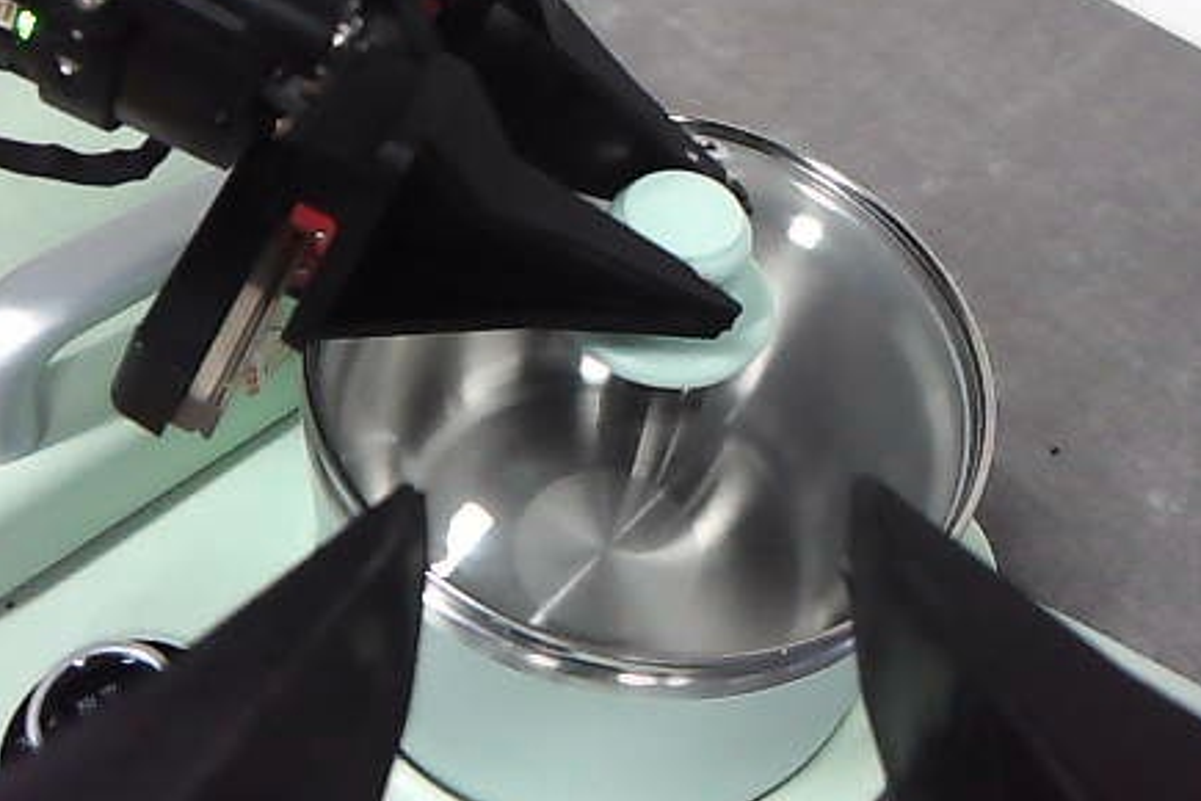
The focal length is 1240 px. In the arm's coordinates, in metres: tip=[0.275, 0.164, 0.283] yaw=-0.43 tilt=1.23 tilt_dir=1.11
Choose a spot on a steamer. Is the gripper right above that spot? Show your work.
Steamer: pixel (561, 730)
Going straight down, the gripper lands: below the picture
Gap right in the picture ≈ -0.001 m
Gap up in the picture ≈ 0.052 m
Picture right, in the arm's axes = (cos(yaw), sin(yaw)) = (cos(-0.43), sin(-0.43)) = (0.909, -0.417)
Picture up, in the arm's axes = (-sin(yaw), cos(yaw)) = (0.417, 0.909)
Move = gap right × picture right + gap up × picture up = -0.001 × (0.909, -0.417) + 0.052 × (0.417, 0.909) = (0.021, 0.048) m
Goal = tip + move = (0.275, 0.164) + (0.021, 0.048) = (0.296, 0.212) m
Distance to move = √(0.021² + 0.048²) = 0.052 m
Lined up (within 0.02 m)? 0.052 ≥ 0.02, so no
